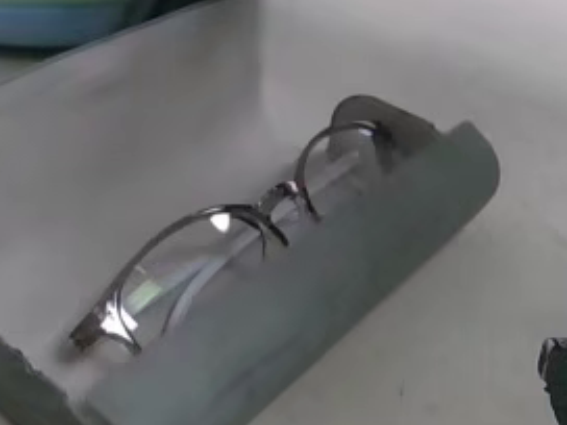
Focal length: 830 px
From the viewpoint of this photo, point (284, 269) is 20.2 cm away.
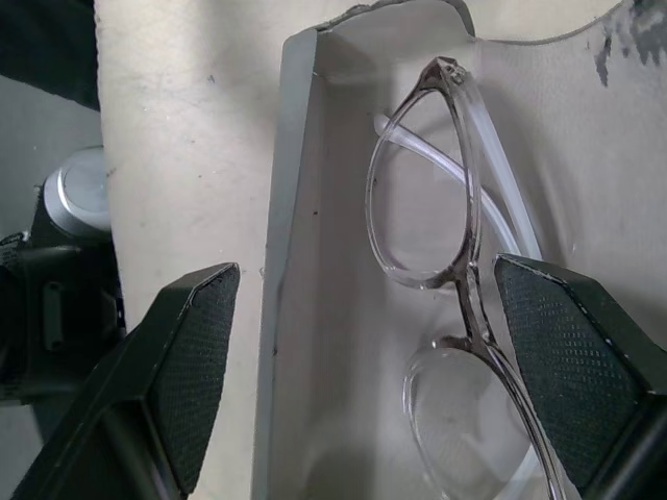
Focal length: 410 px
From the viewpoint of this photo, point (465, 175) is 10.8 cm away.
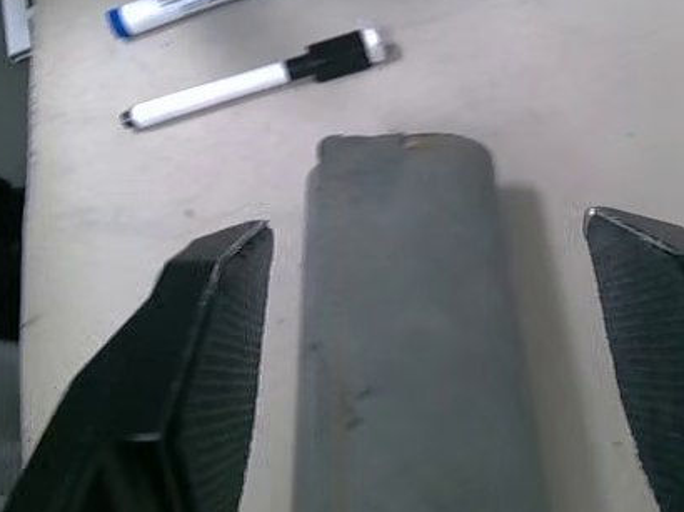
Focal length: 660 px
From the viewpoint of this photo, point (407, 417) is 17.2 cm away.
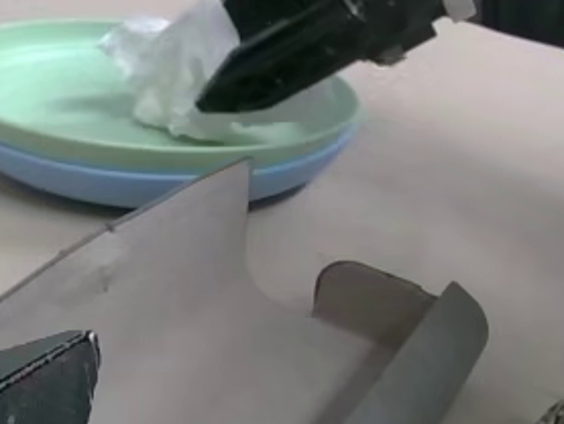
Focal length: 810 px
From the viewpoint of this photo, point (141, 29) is 38.4 cm away.
